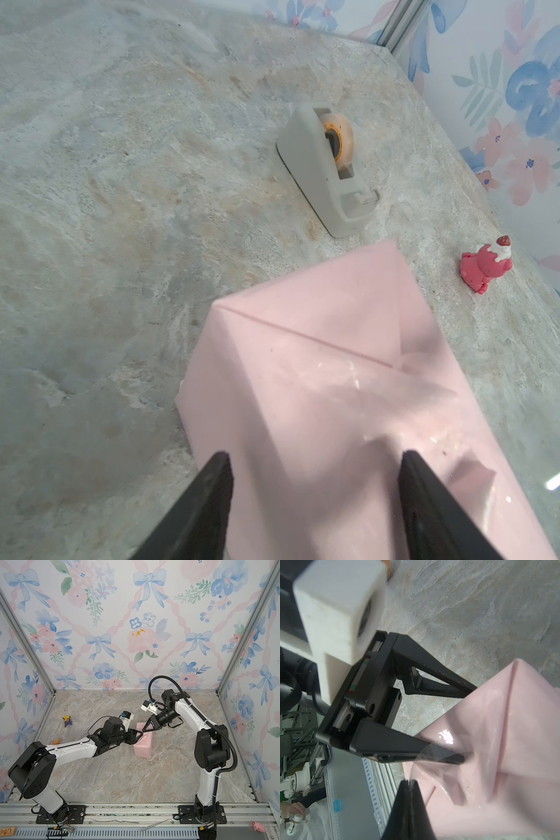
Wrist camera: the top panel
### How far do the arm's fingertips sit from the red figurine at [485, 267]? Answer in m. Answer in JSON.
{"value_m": 0.334}

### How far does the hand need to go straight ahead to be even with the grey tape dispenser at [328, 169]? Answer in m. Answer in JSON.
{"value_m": 0.240}

